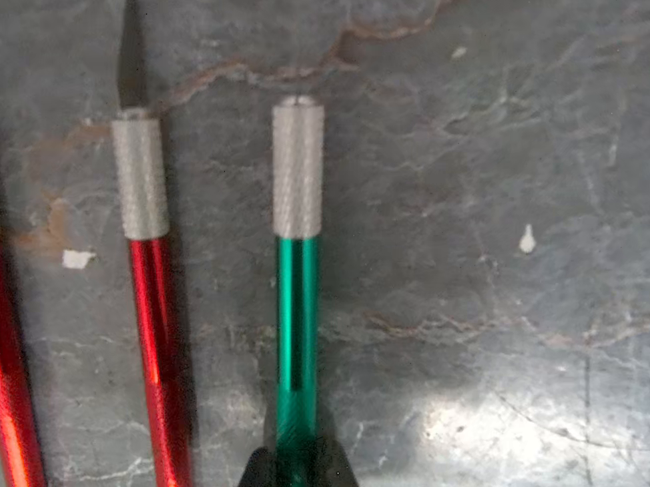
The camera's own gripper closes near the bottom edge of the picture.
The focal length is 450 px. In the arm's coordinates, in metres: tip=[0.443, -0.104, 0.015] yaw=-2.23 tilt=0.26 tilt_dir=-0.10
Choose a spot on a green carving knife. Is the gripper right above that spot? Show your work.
Green carving knife: at (297, 313)
Spot straight below the gripper: (296, 479)
Error right in the image: about 0.001 m
Error up in the image: about 0.038 m
Image right, in the arm's axes = (cos(yaw), sin(yaw)) = (cos(-2.23), sin(-2.23)) = (-0.612, -0.790)
Image up, in the arm's axes = (-sin(yaw), cos(yaw)) = (0.790, -0.612)
Move = error right * image right + error up * image up = 0.001 * (-0.612, -0.790) + 0.038 * (0.790, -0.612) = (0.029, -0.024) m
Target = tip + move = (0.443, -0.104) + (0.029, -0.024) = (0.472, -0.128) m
Distance to move = sqrt(0.029^2 + (-0.024)^2) = 0.038 m
Lined up (within 0.02 m)? 0.038 >= 0.02, so no
